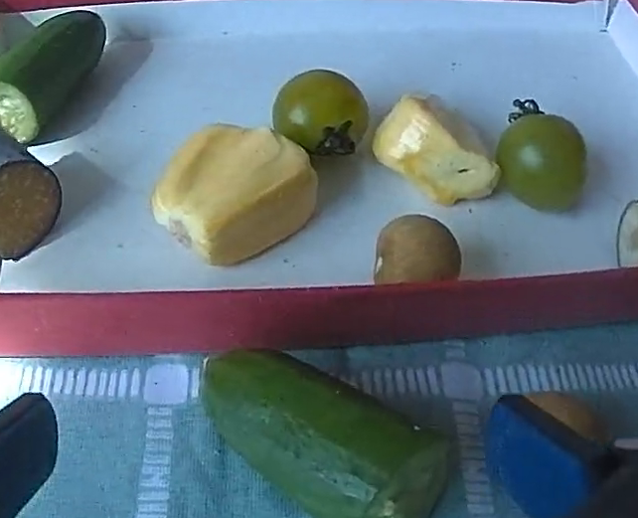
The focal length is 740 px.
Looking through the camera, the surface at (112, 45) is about 0.330 m away.
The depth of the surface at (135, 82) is 0.309 m.
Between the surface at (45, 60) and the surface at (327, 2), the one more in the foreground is the surface at (45, 60).
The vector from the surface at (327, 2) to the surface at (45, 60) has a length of 0.137 m.
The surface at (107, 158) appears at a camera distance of 0.275 m.
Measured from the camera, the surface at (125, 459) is 0.197 m away.
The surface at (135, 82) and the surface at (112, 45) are 0.036 m apart.
